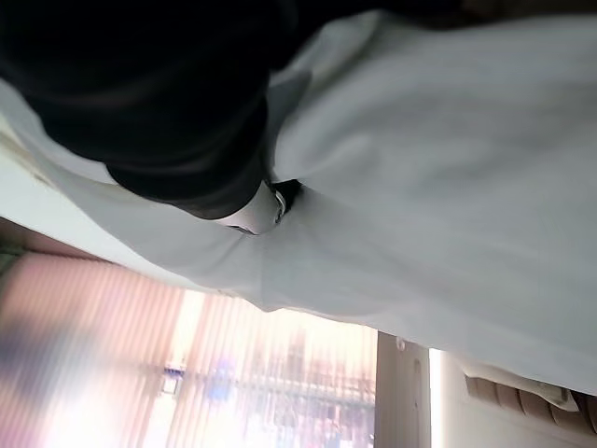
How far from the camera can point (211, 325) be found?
1.899m

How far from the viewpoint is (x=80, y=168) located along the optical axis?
121 millimetres

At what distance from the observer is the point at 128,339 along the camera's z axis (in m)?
1.912

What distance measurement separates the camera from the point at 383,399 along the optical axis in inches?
65.05

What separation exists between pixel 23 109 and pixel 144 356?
2.089 m

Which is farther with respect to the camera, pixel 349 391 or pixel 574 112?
pixel 349 391

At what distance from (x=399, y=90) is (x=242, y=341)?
1.914 metres

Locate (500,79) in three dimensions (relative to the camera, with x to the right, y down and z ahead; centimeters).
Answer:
(6.5, -4.7, 8.8)

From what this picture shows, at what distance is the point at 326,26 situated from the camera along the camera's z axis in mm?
89

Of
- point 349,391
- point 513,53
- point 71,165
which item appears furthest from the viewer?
point 349,391

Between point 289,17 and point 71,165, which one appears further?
point 71,165

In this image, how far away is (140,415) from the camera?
176.2cm

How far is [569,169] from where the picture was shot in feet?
0.313

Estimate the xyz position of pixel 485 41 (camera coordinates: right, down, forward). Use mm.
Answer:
(58, -57, 85)

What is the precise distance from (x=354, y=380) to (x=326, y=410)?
23.1 centimetres

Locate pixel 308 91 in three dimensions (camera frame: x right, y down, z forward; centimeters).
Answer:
(0.8, -4.7, 9.6)

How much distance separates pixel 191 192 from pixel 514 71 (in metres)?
0.107

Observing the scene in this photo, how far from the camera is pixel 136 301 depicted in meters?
1.985

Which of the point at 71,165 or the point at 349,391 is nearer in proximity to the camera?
the point at 71,165

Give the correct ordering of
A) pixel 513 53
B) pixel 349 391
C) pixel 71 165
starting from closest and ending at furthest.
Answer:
pixel 513 53
pixel 71 165
pixel 349 391

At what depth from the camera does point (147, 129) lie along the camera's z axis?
0.084 meters

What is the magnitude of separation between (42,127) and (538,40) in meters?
0.147
